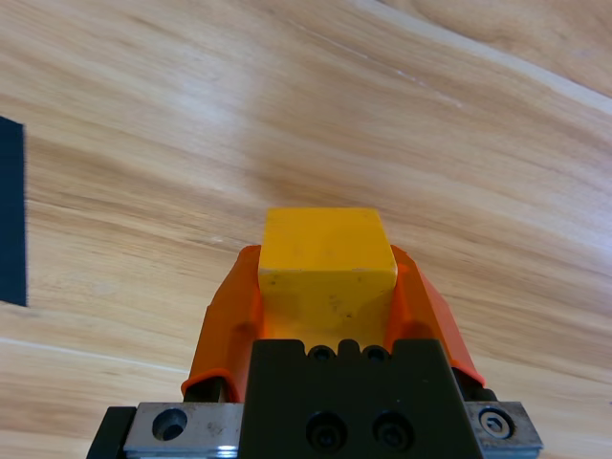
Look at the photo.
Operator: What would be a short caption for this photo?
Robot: Robot gripper holding a yellow block
Operator: How far away does the yellow cube at x=326, y=263 sit from the point where this was shot? [millimeters] Roughly is fine. Format: JSON
Robot: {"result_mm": 112}
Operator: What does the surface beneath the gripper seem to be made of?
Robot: It seems to be made of wood, or a material with a wood-grain finish.
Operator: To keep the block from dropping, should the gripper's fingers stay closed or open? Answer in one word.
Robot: Closed
